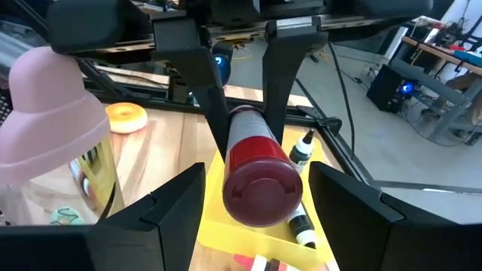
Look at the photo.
Would the NumPy slice img[:, img.shape[1] // 2:] include the donut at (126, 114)?

no

If both were the same real size, which would look bigger in the photo: the red-and-white tube or the donut?

the red-and-white tube

Suppose one were moved onto the camera's line of sight to the other, both keeping their distances. Which of the donut or the red-and-white tube would do the blocking?

the red-and-white tube

To stop the red-and-white tube from being pushed sideways into the donut, which side of the red-and-white tube should a stopper go on, left or right, as the camera sees it?

left

In a top-to-bottom list of what's in the photo, would the donut be placed after the red-and-white tube?

no

If this picture were rotated 90 degrees clockwise, which of the donut or the red-and-white tube would be further left?

the red-and-white tube

